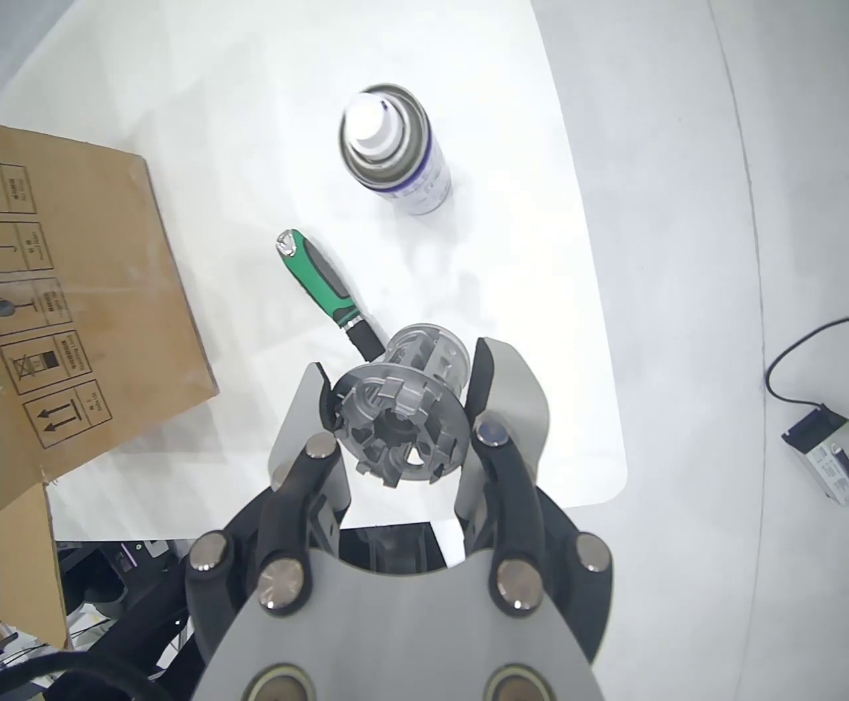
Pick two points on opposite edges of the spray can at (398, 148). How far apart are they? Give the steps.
True size ≈ 4.4 cm
Edges: (348, 169), (433, 135)
Size in the image = sqrt((433 - 348)^2 + (169 - 135)^2) = 92 px
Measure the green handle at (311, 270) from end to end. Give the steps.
True size ≈ 8.6 cm
Edges: (282, 233), (351, 319)
Size in the image = sqrt((351 - 282)^2 + (319 - 233)^2) = 110 px
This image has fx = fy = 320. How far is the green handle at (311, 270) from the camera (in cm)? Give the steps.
Distance from the camera = focal length * true size / size in the image = 320 * 8.6 / 110 = 25.0 cm
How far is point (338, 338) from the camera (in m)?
0.289
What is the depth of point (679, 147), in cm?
65.8
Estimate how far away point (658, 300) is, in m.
0.744
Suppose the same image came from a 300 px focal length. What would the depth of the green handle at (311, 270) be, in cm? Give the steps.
Distance from the camera = focal length * true size / size in the image = 300 * 8.6 / 110 = 23.5 cm
